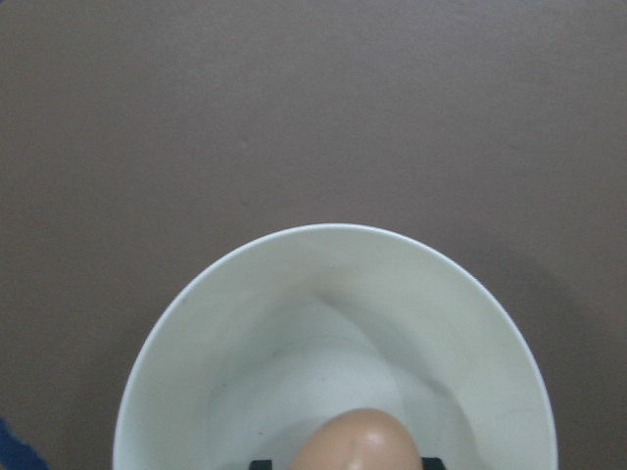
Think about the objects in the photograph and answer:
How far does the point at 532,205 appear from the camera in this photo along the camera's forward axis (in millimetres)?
197

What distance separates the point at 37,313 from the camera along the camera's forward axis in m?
0.171

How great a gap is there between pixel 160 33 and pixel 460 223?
0.158m

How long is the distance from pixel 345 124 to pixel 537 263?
0.101 metres

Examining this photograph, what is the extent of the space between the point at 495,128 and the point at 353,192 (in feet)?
0.238

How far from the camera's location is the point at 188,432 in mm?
165

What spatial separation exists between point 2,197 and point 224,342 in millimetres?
106

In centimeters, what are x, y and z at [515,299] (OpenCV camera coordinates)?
(8.3, 2.5, 18.8)

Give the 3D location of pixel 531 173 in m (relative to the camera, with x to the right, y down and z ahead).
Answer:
(0.096, -0.028, 0.201)

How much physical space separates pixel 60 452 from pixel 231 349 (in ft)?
0.224

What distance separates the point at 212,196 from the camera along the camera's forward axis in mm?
188

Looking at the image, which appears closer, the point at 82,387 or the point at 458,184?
the point at 82,387

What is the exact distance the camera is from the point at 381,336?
7.27 inches

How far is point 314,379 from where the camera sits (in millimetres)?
181

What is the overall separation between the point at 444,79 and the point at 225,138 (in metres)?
0.104

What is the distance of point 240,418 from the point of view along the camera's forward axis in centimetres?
17.5

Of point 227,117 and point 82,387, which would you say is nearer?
point 82,387

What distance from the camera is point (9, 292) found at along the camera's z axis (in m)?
0.172

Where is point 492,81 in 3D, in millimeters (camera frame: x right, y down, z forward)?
(83, -73, 212)

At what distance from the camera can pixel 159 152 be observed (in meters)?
0.191
